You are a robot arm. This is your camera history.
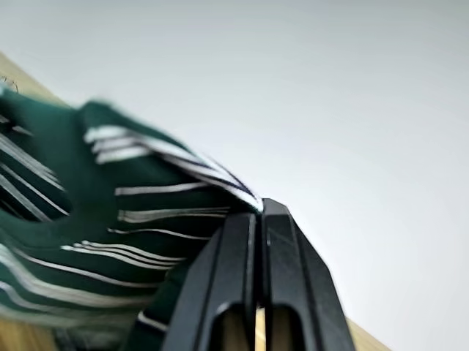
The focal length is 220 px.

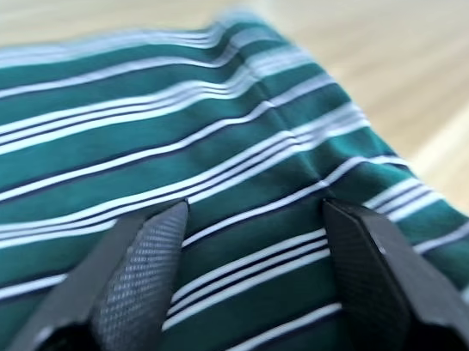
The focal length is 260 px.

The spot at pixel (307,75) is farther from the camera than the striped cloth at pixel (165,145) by 3 cm.
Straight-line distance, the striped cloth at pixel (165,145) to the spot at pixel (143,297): 7 cm.
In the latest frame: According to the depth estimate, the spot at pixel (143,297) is 7 cm from the camera.
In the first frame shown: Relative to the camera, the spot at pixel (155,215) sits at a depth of 8 cm.
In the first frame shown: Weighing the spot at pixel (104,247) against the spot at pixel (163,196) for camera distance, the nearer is the spot at pixel (163,196).
